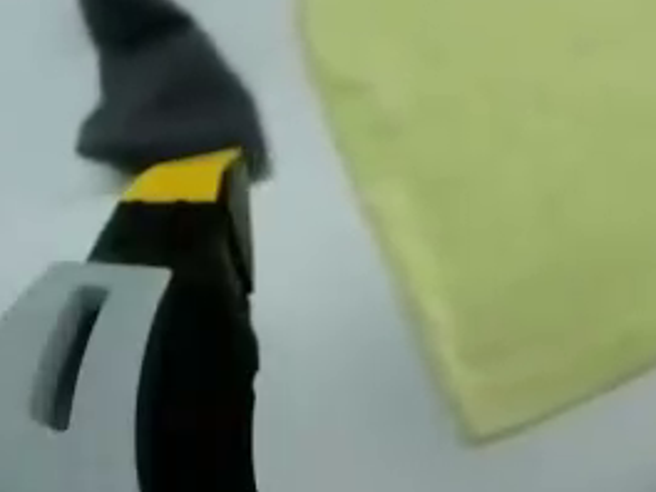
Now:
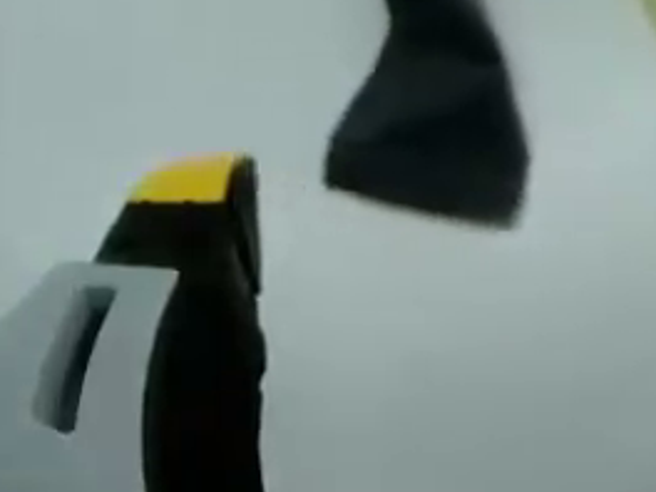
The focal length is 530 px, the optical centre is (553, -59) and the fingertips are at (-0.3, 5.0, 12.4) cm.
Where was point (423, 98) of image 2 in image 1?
[153, 108]
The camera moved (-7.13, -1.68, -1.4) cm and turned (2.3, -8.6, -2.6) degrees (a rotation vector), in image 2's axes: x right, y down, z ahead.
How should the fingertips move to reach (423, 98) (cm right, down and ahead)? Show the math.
In image 1: (153, 108)
Lens distortion: too large to triangulate
Depth by eye ≈ 22.8 cm
Right of the camera ≈ -5.9 cm
Down from the camera ≈ 7.1 cm
From the fingertips = (right, down, depth) - fingertips = (-5.9, 7.1, 22.8) - (-0.3, 5.0, 12.4) = (-5.6, 2.1, 10.4) cm
Between the fingers? no
